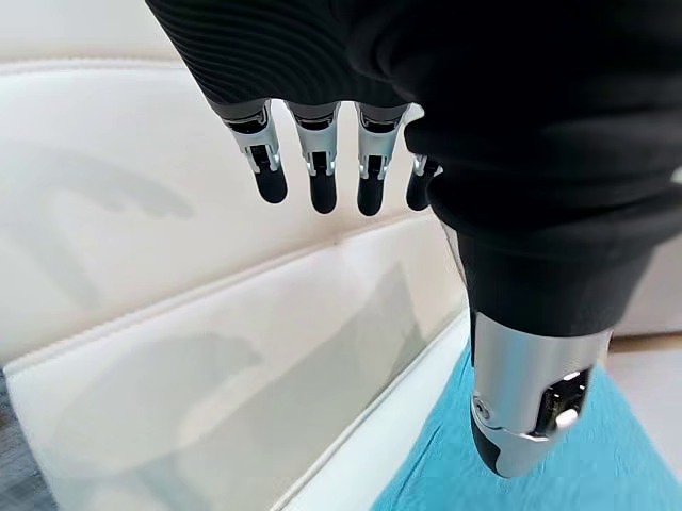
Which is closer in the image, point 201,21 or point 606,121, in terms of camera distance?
point 606,121

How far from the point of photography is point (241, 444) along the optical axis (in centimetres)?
26.7

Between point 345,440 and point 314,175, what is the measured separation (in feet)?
0.841

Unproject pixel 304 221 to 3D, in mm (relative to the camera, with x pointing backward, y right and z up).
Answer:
(-352, -47, 56)

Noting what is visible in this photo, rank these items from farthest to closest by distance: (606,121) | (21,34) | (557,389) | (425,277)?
(425,277), (21,34), (557,389), (606,121)

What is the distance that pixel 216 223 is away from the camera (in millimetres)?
287

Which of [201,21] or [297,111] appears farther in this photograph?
[297,111]

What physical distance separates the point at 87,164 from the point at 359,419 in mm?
320

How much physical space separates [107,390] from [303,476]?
0.172 meters

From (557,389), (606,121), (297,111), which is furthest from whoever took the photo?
(297,111)

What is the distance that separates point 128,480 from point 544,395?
268 mm

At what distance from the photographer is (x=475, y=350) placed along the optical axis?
0.238 ft

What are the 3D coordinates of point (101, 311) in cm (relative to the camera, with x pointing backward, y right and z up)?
(-23.0, -16.9, -2.5)

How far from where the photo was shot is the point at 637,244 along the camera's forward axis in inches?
1.90

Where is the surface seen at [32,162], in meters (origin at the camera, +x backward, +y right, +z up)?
(-0.217, -0.206, 0.073)

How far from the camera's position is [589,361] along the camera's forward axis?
0.061 m

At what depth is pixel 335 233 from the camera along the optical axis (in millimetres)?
381

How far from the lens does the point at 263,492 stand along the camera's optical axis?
271 millimetres

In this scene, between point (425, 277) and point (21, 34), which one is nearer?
point (21, 34)

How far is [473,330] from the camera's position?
71mm

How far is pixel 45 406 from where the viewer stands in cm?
21.1

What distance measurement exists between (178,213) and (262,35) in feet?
0.771
